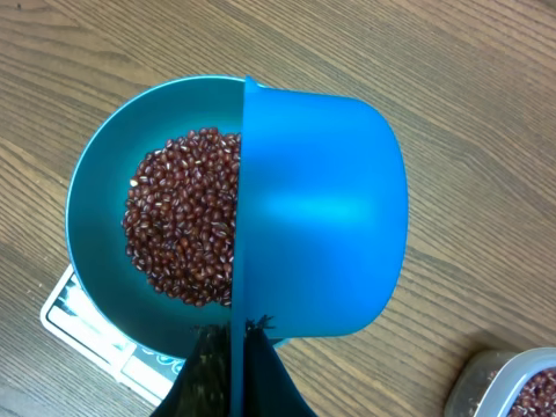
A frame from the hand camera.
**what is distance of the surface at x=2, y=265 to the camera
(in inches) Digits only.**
11.4

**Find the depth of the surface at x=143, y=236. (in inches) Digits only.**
10.0

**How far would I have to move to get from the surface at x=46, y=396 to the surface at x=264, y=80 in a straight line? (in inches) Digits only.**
12.6

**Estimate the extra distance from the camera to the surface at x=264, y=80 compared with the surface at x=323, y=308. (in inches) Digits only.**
8.7

